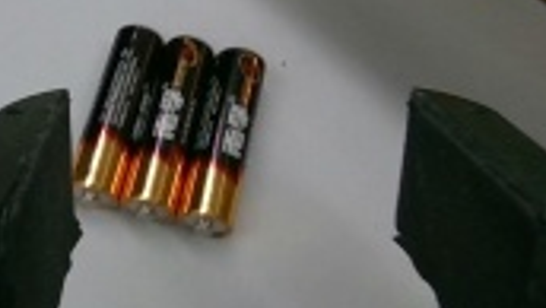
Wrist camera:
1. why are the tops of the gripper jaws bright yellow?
They aren't yellow; both jaws are dark, close to black.
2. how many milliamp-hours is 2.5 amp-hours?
2.5 amp-hours is 2500 milliamp-hours.
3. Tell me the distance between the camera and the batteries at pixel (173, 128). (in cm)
17.0 cm
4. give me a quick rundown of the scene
Three black-and-gold batteries lie side by side on a plain light grey surface, left of center. Two dark gripper jaws come in from the left and right edges, open with nothing clamped between them. There's a soft shadow toward the upper right.
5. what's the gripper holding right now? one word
Nothing
